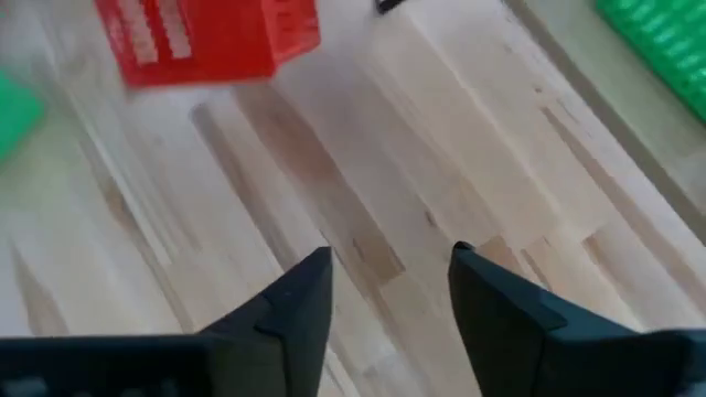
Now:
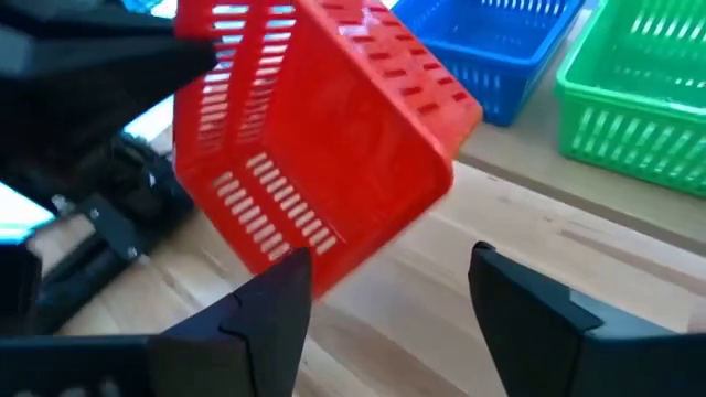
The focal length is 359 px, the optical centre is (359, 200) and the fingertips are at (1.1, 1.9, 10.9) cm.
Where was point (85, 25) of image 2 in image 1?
out of view
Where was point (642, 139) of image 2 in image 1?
[696, 11]
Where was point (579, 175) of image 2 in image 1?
[595, 42]
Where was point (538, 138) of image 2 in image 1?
out of view
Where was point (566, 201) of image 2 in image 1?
[567, 75]
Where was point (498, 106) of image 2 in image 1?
out of view
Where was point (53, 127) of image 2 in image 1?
out of view
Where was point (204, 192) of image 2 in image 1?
out of view
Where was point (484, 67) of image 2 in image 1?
out of view
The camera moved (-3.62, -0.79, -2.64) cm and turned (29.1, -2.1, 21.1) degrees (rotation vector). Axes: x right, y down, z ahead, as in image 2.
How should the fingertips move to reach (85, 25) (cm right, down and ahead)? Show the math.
In image 1: out of view, so can't triangulate
Estimated depth ≈ 12.7 cm
Right of the camera ≈ -9.9 cm
Down from the camera ≈ -6.3 cm
From the fingertips = (right, down, depth) − fingertips = (-9.9, -6.3, 12.7) − (1.1, 1.9, 10.9) = (-11.0, -8.2, 1.8) cm
Would the fingertips close on that exact spot? no
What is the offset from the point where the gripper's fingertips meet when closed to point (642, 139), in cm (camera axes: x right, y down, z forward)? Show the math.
In image 1: (696, 11)
Lens distortion: small, but the shift is too small to rely on once the turn is undone
Estimated depth ≈ 18.4 cm
Right of the camera ≈ 14.7 cm
Down from the camera ≈ -3.2 cm
From the fingertips = (right, down, depth) − fingertips = (14.7, -3.2, 18.4) − (1.1, 1.9, 10.9) = (13.6, -5.1, 7.5) cm
Would the fingertips close on that exact spot? no
